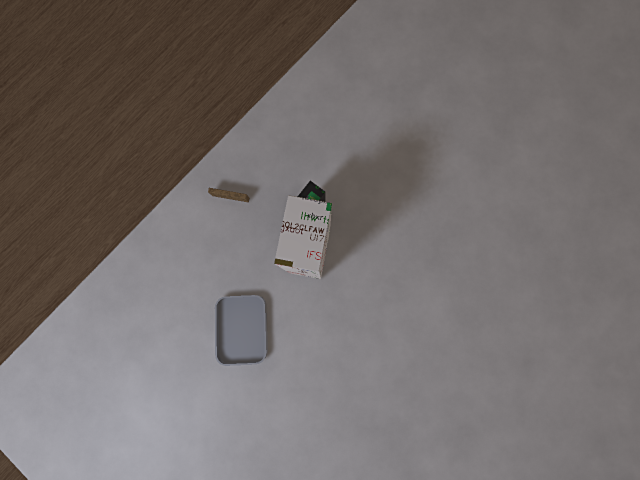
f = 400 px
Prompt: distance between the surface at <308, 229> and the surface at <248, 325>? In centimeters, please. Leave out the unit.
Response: 24.3

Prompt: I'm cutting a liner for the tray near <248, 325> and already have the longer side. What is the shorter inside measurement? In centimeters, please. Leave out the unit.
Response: 7.0

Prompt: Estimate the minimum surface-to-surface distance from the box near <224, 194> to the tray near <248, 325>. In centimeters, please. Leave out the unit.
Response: 14.4

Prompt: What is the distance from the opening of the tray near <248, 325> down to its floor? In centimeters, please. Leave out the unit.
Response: 1.3

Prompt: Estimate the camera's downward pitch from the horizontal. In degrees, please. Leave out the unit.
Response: 82

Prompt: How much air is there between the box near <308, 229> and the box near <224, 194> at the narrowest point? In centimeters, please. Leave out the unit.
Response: 8.8

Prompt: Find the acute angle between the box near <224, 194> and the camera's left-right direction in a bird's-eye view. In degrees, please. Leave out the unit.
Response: 10

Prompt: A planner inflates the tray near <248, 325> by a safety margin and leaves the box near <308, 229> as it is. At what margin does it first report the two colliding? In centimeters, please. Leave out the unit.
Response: 5.5

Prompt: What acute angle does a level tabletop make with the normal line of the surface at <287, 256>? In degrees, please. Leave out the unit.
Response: 90

